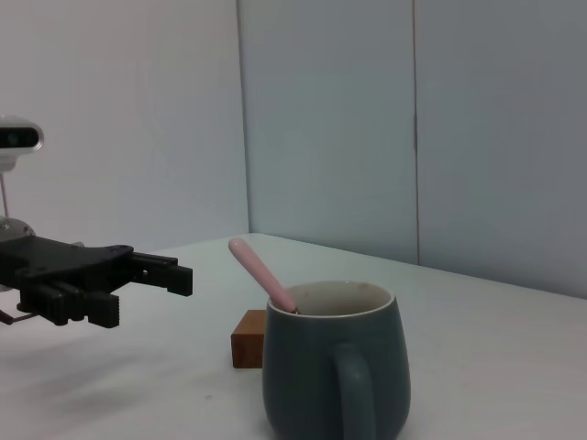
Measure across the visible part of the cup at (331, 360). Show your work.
True size ≈ 8.6 cm
Opposite edges: (262, 360), (408, 360)
Size in the image = 408 - 262 = 146 px
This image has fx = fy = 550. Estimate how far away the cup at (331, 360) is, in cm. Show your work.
Distance = focal length × true size / size in the image = 550 × 8.6 / 146 = 32.4 cm
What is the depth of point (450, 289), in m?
0.644
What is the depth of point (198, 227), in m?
0.991
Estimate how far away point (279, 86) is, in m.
0.929
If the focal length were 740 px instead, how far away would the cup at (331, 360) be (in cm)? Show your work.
Distance = focal length × true size / size in the image = 740 × 8.6 / 146 = 43.6 cm
